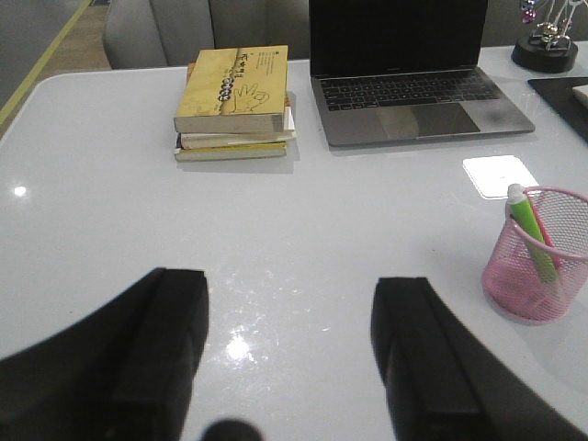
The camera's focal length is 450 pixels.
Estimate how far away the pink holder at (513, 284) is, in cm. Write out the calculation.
Real size ≈ 12.5 cm
Edges: (519, 318), (566, 190)
Size in the image = √((566 − 519)² + (318 − 190)²) = 136 px
Depth = focal length × real size / size in the image = 450 × 12.5 / 136 = 41.4 cm
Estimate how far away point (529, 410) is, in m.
0.07
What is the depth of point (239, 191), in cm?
57.4
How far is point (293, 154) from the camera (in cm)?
63.1
